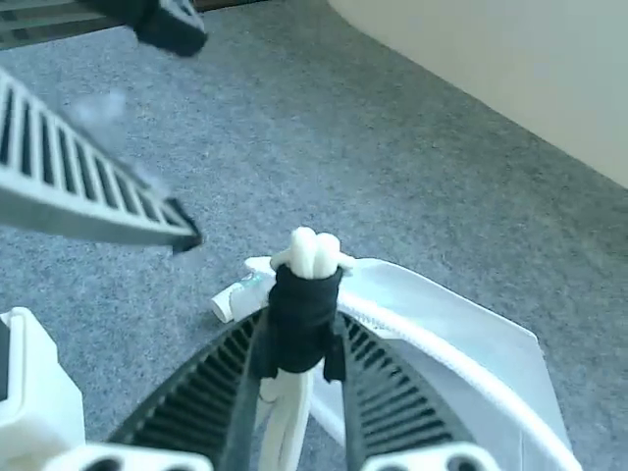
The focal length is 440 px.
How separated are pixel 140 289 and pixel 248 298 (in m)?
0.081

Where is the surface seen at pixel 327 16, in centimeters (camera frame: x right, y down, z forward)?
(0.3, -33.5, 67.7)

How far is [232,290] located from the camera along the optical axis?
1.000 ft

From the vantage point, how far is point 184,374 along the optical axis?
0.301 feet

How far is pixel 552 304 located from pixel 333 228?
0.183 m

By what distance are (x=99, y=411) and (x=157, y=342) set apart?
5.1 centimetres

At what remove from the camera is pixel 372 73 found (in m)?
0.571

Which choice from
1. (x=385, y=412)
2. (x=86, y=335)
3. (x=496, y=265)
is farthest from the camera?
(x=496, y=265)

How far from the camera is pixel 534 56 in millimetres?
474

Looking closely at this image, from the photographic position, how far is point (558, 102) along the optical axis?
1.553ft

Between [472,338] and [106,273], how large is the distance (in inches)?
10.31

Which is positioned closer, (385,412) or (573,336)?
(385,412)

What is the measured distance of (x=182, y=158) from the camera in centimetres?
42.1

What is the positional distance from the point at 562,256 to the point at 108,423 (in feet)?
1.189

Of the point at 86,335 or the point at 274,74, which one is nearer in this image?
the point at 86,335

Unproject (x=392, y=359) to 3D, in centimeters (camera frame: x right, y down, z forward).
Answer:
(1.6, 2.9, 10.3)

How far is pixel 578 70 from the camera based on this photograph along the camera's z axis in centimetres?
44.5

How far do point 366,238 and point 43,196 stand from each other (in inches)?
12.09

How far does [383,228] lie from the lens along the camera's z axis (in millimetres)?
383

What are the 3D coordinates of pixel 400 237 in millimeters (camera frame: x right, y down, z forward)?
(65, 2, 377)

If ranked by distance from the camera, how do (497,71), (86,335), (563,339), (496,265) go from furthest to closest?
(497,71), (496,265), (563,339), (86,335)

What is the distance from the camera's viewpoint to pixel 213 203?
1.260 feet

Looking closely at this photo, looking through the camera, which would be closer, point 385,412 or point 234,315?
point 385,412
